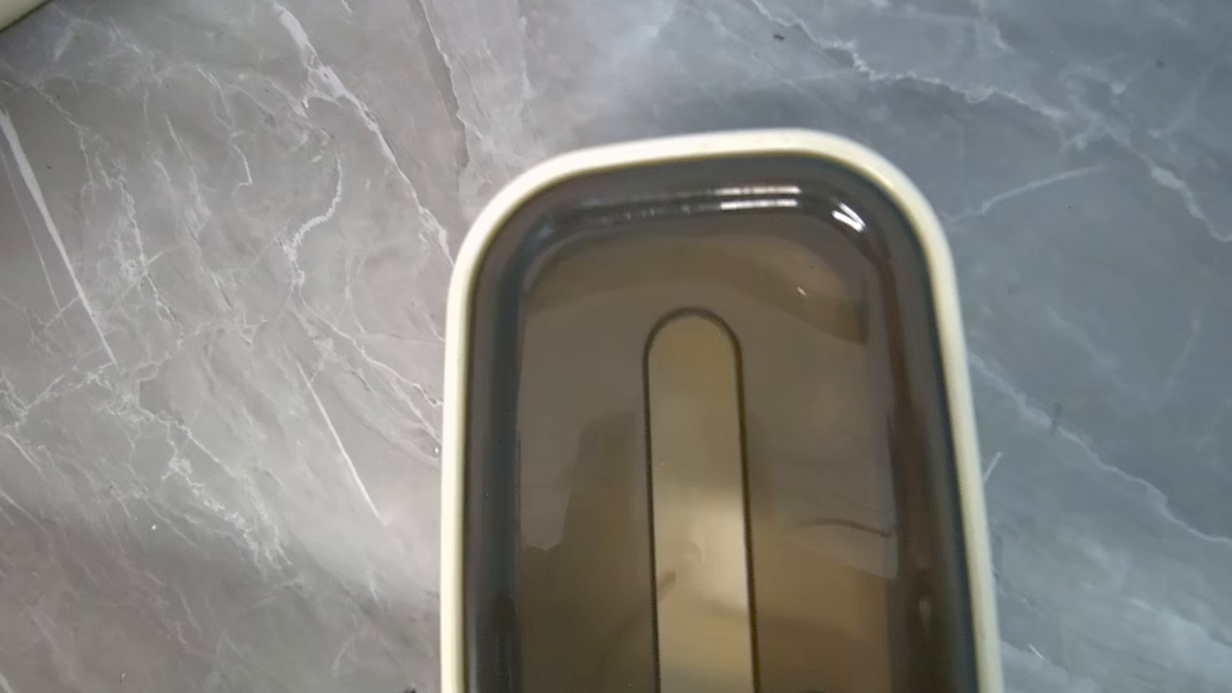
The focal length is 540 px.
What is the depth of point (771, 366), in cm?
13.0
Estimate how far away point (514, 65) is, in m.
0.214
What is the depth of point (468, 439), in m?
0.128
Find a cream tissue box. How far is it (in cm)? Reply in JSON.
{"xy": [713, 447], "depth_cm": 13.1}
